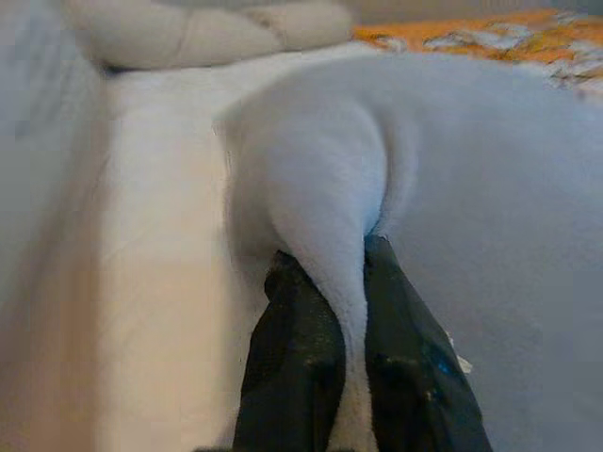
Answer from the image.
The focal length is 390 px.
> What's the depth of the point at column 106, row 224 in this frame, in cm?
44.4 centimeters from the camera.
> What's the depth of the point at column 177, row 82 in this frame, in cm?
87.1 centimeters from the camera.
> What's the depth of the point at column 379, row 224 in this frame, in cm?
10.0 centimeters from the camera.
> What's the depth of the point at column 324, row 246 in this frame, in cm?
7.0 centimeters from the camera.
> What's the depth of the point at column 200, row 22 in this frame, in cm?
93.1 centimeters from the camera.
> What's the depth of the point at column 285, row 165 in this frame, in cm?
8.7 centimeters from the camera.
